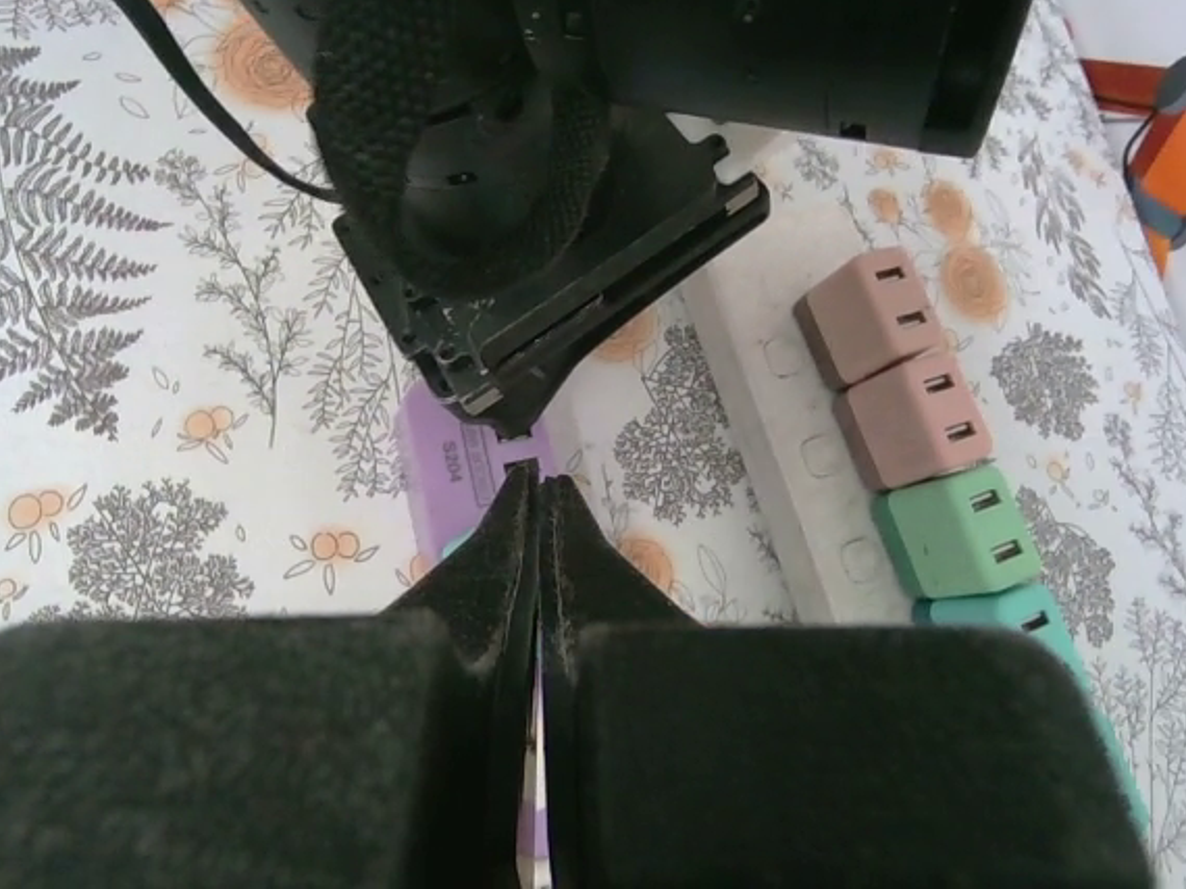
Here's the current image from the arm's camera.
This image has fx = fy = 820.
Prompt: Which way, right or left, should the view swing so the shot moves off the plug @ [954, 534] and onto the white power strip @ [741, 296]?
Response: left

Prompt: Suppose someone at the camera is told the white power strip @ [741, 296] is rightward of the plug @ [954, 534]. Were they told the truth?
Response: no

